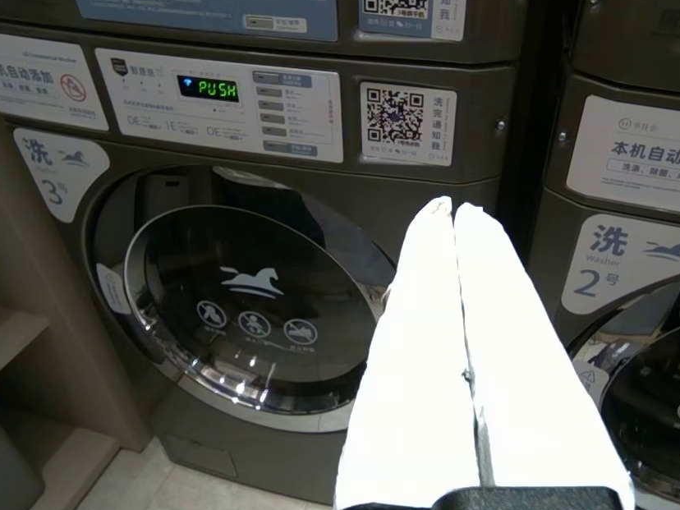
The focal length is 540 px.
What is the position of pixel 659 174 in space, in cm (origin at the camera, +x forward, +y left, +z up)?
(49.3, -31.0, 7.9)

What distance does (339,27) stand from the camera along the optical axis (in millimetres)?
508

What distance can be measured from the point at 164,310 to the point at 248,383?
0.622 ft

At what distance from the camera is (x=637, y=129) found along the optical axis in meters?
0.475

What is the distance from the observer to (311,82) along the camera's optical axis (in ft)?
1.809

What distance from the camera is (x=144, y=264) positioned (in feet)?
2.779

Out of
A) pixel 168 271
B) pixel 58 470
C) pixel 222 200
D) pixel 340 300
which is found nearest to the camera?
pixel 222 200

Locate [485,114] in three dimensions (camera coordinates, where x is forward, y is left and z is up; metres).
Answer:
(0.537, -0.149, 0.143)

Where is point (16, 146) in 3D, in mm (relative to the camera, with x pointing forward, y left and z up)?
(810, 448, 152)

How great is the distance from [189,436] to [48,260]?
46.2 centimetres

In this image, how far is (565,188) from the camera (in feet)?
1.803

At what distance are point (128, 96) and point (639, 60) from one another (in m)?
0.527

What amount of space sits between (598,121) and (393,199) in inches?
9.29

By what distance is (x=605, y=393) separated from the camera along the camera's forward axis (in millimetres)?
705

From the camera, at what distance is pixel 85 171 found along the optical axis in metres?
0.738

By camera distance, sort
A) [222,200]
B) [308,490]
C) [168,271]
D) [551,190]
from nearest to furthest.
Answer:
[551,190]
[222,200]
[168,271]
[308,490]

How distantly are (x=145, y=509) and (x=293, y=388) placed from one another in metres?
0.555

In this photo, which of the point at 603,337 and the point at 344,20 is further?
the point at 603,337

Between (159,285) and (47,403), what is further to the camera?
(47,403)

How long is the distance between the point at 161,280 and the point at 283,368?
0.238 m

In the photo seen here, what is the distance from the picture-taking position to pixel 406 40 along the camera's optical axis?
499mm

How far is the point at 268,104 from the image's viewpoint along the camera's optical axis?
1.907 ft

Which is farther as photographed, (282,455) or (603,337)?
(282,455)
